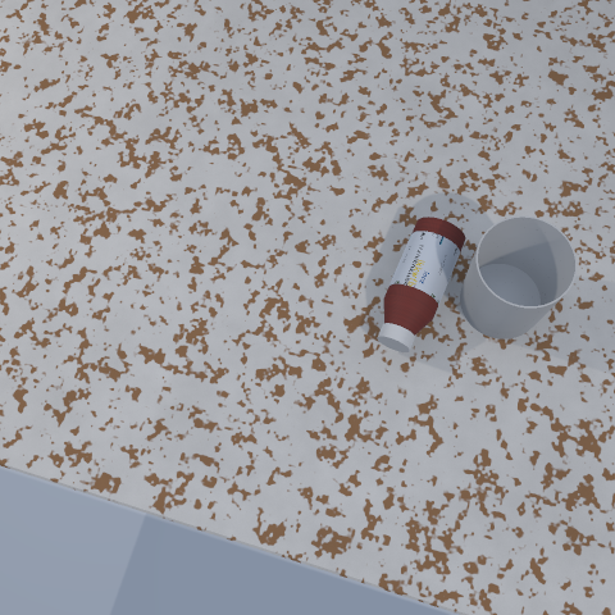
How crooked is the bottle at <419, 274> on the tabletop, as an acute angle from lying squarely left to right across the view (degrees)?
66
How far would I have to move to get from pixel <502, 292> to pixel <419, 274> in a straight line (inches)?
3.6
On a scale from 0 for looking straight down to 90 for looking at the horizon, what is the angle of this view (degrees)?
19
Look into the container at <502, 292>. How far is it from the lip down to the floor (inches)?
3.7
